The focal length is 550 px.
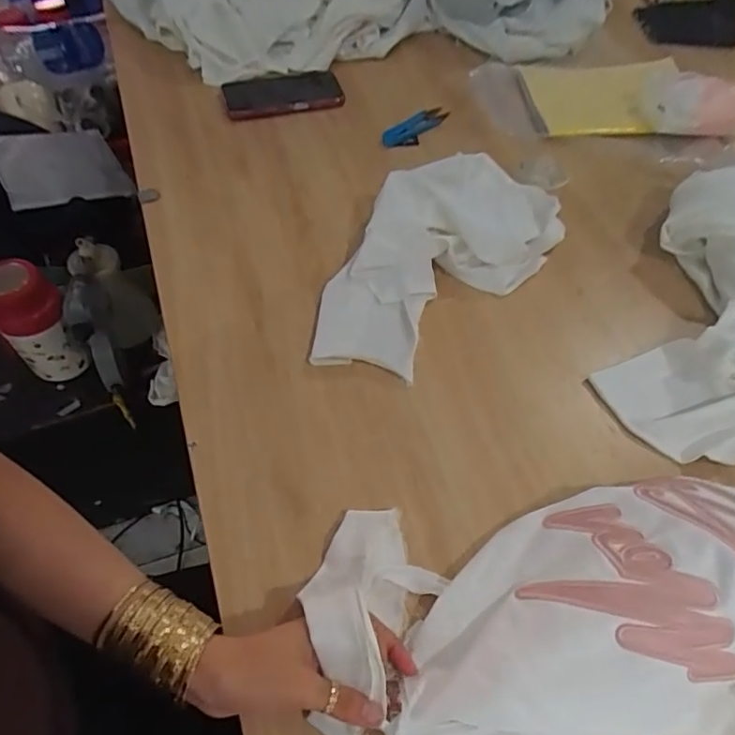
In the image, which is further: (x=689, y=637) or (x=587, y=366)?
(x=587, y=366)

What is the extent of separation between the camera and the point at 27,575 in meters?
0.345

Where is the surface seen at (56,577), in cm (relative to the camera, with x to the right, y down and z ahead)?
(-19.4, 13.2, 34.9)

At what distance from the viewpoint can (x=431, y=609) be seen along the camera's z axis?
1.343 ft

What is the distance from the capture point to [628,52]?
0.840 m

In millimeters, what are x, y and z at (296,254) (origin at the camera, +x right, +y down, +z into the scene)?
(-83, -133, 661)

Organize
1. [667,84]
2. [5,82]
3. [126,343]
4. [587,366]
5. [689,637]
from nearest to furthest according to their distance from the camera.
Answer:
[689,637] → [587,366] → [667,84] → [126,343] → [5,82]

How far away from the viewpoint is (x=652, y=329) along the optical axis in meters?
0.571

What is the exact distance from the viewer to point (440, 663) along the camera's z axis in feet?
1.265

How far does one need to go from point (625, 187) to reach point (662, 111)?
0.329 feet

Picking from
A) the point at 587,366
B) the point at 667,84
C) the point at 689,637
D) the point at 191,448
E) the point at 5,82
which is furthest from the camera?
the point at 5,82

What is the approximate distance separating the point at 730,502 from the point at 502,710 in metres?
0.244

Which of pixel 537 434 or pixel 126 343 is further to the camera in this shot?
pixel 126 343

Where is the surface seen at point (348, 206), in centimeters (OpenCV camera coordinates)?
(-2.3, -19.6, 68.3)

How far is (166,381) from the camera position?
3.093 ft

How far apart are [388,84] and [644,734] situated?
822mm

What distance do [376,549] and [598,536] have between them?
0.173m

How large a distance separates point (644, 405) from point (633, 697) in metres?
0.267

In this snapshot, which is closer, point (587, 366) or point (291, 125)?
point (587, 366)

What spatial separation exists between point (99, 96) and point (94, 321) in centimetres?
54.3

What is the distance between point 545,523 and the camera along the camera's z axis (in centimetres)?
43.6

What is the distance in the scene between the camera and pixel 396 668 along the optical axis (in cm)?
39.0

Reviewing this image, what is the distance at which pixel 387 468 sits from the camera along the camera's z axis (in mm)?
500
